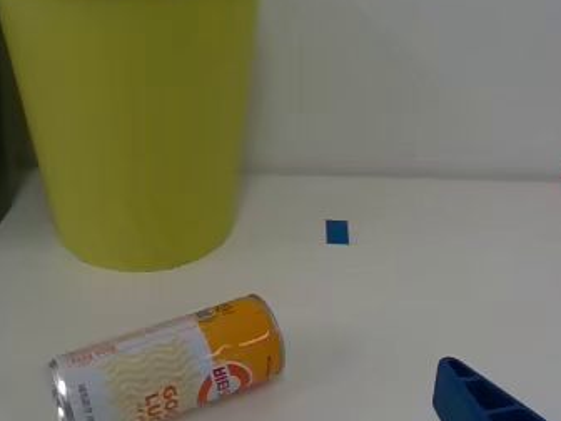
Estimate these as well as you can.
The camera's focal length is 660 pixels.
Prompt: Guess how far the can at pixel (169, 373) is from the lens. Report lengths in cm.
Response: Around 37 centimetres.

Prompt: What's the overall length of the can at pixel (169, 373)? Report lengths in cm.
Response: Around 13 centimetres.

Prompt: Does the can at pixel (169, 373) fit in 4 centimetres of space side to side? Yes or no?
Response: No.

